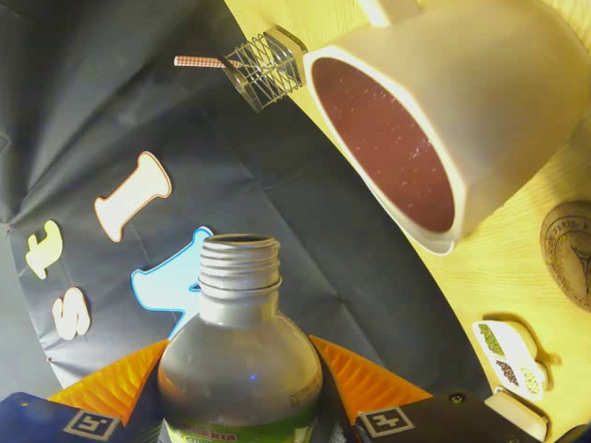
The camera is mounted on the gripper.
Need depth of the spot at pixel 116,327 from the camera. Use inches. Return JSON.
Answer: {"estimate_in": 29.6}
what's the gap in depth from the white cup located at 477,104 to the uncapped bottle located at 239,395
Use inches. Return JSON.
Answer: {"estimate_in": 1.2}
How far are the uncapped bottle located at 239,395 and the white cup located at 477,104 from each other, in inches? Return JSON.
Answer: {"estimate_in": 4.5}
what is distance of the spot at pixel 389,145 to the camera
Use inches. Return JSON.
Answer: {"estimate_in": 4.6}
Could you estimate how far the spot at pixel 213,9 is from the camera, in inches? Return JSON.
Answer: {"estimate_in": 25.5}
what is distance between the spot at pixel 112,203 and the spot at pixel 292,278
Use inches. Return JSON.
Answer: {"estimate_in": 24.8}
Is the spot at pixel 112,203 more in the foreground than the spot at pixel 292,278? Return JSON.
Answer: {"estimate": false}
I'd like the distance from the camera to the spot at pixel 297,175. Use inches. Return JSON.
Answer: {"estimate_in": 27.0}
